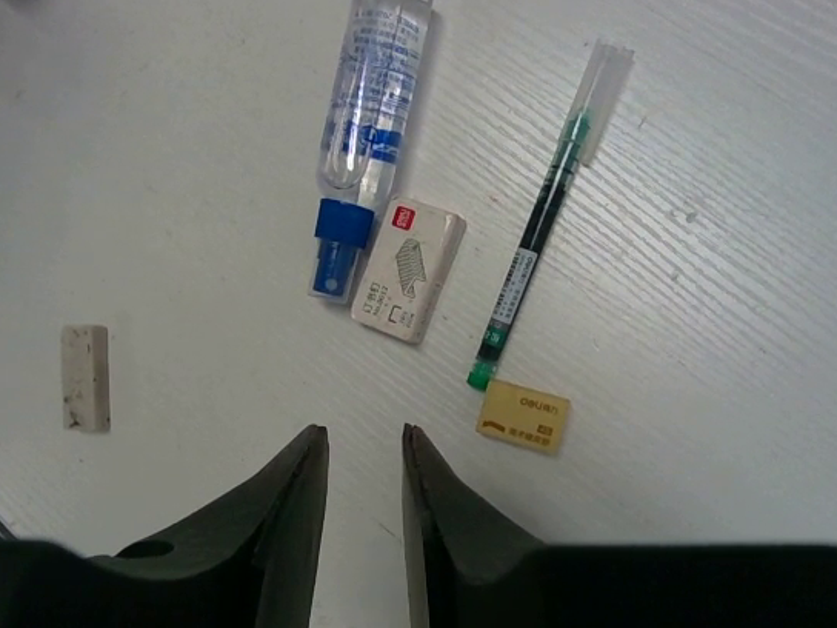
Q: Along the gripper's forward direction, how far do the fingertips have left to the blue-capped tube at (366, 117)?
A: ~0.151 meters
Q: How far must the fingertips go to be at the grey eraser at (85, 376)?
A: ~0.215 meters
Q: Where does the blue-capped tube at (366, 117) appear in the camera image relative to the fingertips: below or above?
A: above
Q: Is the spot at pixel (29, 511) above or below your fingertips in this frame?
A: below
